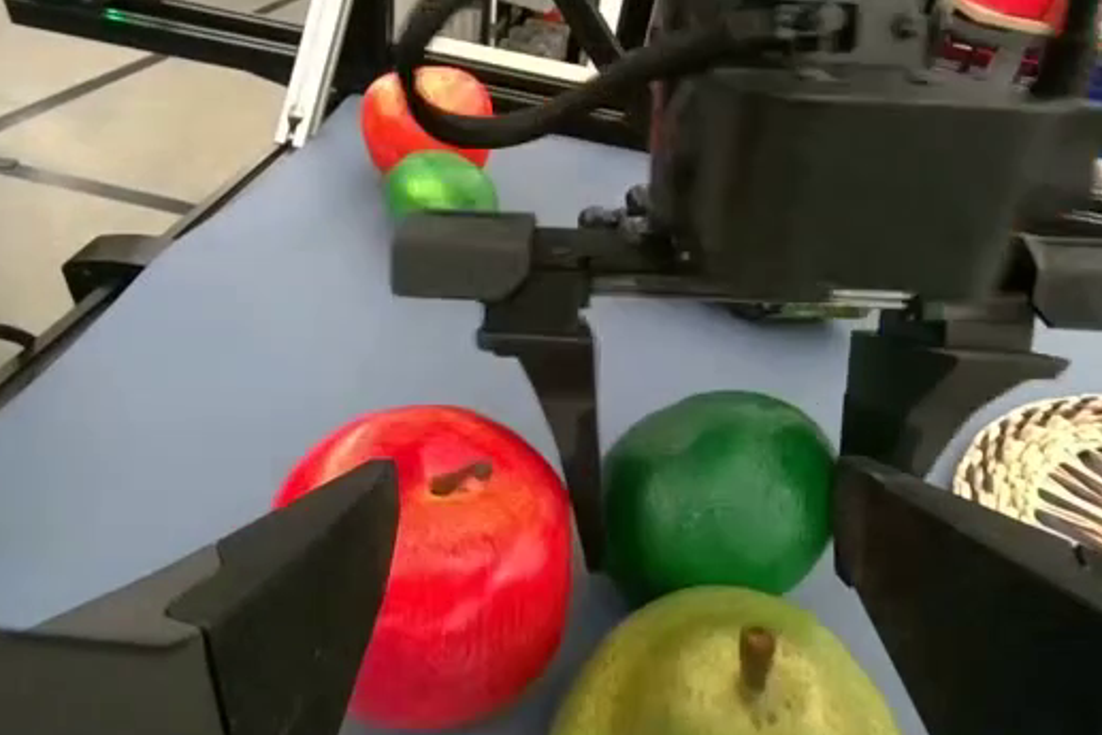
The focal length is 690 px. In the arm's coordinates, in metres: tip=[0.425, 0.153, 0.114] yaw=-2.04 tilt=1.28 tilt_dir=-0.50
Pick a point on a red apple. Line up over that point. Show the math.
Red apple: at (465, 640)
Where the gripper would land: (564, 687)
Gap right in the picture ≈ -0.022 m
Gap up in the picture ≈ 0.008 m
Picture right, in the arm's axes = (cos(yaw), sin(yaw)) = (cos(-2.04), sin(-2.04)) = (-0.452, -0.892)
Picture up, in the arm's axes = (-sin(yaw), cos(yaw)) = (0.892, -0.452)
Move = gap right · picture right + gap up · picture up = -0.022 · (-0.452, -0.892) + 0.008 · (0.892, -0.452) = (0.017, 0.016) m
New position = tip + move = (0.425, 0.153) + (0.017, 0.016) = (0.442, 0.169) m
Length of the move = √(0.017² + 0.016²) = 0.023 m
Lined up to begin with (within 0.02 m)? 0.023 ≥ 0.02, so no
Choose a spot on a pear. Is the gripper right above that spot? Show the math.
Pear: at (721, 670)
Where the gripper would land: (564, 687)
Gap right in the picture ≈ 0.023 m
Gap up in the picture ≈ -0.013 m (as if seen from straight overhead; perspective puts the point's pixel above the landing spot)
Picture right, in the arm's axes = (cos(yaw), sin(yaw)) = (cos(-2.04), sin(-2.04)) = (-0.452, -0.892)
Picture up, in the arm's axes = (-sin(yaw), cos(yaw)) = (0.892, -0.452)
Move = gap right · picture right + gap up · picture up = 0.023 · (-0.452, -0.892) + (-0.013) · (0.892, -0.452) = (-0.022, -0.015) m
New position = tip + move = (0.425, 0.153) + (-0.022, -0.015) = (0.403, 0.138) m
Length of the move = √((-0.022)² + (-0.015)²) = 0.027 m
Lined up (within 0.02 m)? 0.027 ≥ 0.02, so no
